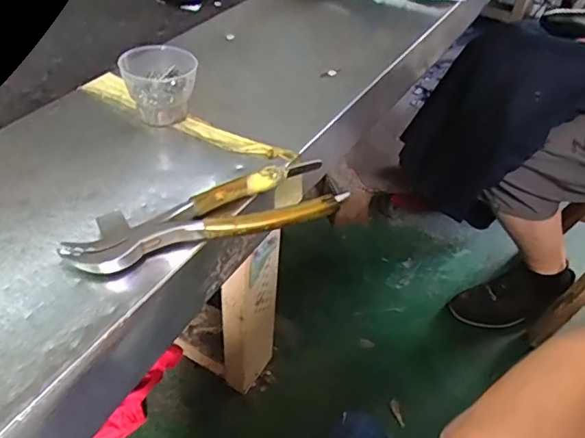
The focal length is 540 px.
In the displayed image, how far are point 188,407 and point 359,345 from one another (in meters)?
0.366

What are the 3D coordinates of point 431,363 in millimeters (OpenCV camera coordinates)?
(287, 298, 1115)

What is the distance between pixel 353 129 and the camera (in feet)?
4.497

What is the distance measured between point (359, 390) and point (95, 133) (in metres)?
0.790

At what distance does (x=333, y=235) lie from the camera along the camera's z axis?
4.394 ft

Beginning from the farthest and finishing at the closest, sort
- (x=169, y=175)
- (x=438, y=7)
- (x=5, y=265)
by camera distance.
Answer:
(x=438, y=7) → (x=169, y=175) → (x=5, y=265)

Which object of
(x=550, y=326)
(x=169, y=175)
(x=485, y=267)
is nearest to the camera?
(x=169, y=175)

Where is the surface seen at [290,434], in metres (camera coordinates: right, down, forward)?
(-0.004, 0.398, 0.996)

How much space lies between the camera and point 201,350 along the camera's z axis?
100.2cm

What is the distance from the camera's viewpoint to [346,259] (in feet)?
4.259

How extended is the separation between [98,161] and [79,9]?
0.394m

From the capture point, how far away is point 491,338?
45.71 inches

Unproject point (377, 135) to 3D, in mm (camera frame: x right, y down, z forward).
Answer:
(222, -218, 1413)

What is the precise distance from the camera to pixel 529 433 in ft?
0.971

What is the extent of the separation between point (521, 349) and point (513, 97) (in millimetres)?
553

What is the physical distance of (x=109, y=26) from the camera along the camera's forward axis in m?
0.703

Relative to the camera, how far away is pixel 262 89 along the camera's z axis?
0.661m

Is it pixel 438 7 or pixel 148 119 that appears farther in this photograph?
pixel 438 7

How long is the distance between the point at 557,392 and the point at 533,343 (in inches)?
37.22

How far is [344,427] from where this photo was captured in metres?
0.430

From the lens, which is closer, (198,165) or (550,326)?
(198,165)

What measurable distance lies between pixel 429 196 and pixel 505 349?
402mm

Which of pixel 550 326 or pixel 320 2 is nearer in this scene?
pixel 320 2
